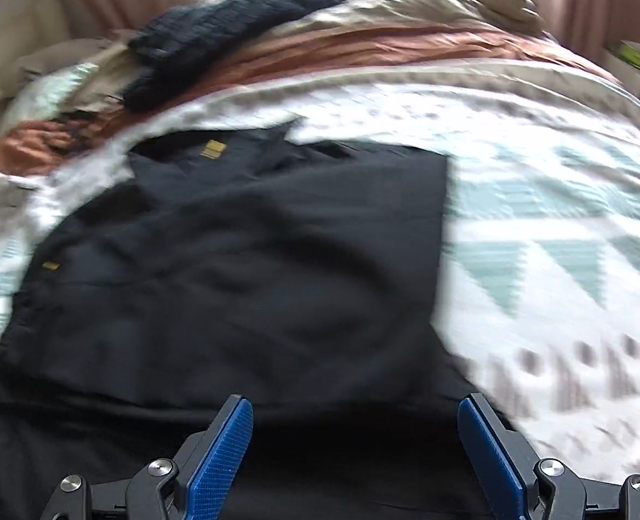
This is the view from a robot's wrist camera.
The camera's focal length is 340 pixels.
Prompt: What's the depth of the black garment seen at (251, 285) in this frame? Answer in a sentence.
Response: The black garment seen at (251, 285) has a depth from the camera of 22.0 centimeters.

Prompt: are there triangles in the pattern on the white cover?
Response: Yes, green-blue ones.

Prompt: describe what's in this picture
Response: A black garment is spread out on a patterned bed cover, with rumpled bedding behind it and two blue-padded gripper fingers at the bottom.

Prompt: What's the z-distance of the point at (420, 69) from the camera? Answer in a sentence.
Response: The point at (420, 69) sits 43.5 centimeters from the camera.

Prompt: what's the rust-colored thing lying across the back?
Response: It's a rumpled piece of fabric, probably bedding.

